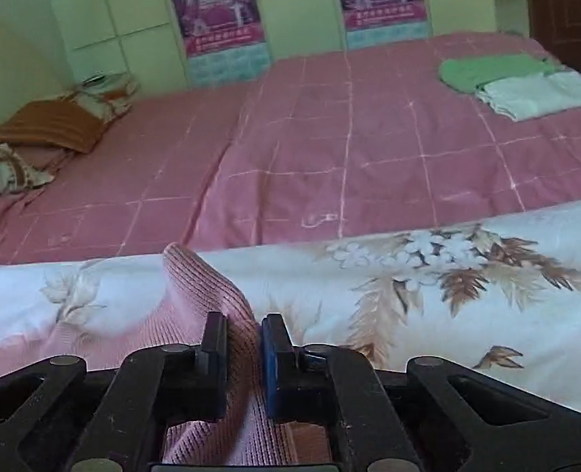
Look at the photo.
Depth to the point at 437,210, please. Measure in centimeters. 75
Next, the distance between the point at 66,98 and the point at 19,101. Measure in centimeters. 34
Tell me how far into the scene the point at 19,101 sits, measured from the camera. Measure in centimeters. 176
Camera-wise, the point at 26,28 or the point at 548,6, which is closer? point at 26,28
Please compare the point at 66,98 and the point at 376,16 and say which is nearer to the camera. point at 66,98
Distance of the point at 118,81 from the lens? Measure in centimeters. 212
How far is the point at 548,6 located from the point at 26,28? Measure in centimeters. 267
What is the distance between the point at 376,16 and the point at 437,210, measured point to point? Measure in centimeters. 162
